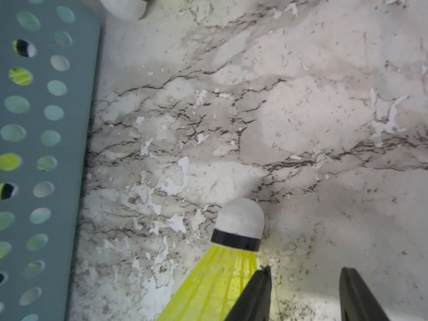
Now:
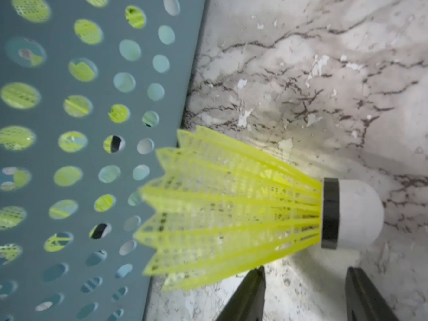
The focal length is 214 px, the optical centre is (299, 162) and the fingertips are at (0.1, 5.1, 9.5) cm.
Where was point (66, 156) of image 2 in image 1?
out of view
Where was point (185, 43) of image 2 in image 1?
[80, 92]
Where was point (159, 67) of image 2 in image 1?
[52, 116]
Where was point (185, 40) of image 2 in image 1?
[79, 90]
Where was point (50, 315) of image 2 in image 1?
out of view
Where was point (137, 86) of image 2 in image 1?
[28, 135]
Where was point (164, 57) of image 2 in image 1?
[57, 106]
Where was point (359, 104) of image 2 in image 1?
[232, 121]
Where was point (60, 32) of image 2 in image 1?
out of view
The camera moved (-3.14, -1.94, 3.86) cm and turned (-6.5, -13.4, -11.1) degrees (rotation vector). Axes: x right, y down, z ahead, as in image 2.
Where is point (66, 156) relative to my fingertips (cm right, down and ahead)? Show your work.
In image 1: out of view, so can't triangulate
Depth by eye ≈ 9.2 cm
Right of the camera = (x - centre x) × depth / focal length = (66 - 299) × 9.2 / 214 = -10.0 cm
Down from the camera = (y - centre y) × depth / focal length = (156 - 162) × 9.2 / 214 = -0.3 cm
From the fingertips = (right, down, depth) - fingertips = (-10.0, -0.3, 9.2) - (0.1, 5.1, 9.5) = (-10.1, -5.4, -0.3) cm
Between the fingers? no
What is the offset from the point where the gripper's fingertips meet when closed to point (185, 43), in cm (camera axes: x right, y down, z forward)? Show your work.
In image 1: (80, 92)
Lens distortion: small, but non-square pixels can throw off triangulation
Depth by eye ≈ 12.8 cm
Right of the camera ≈ -6.8 cm
Down from the camera ≈ -6.7 cm
From the fingertips = (right, down, depth) - fingertips = (-6.8, -6.7, 12.8) - (0.1, 5.1, 9.5) = (-6.9, -11.8, 3.3) cm
Between the fingers? no
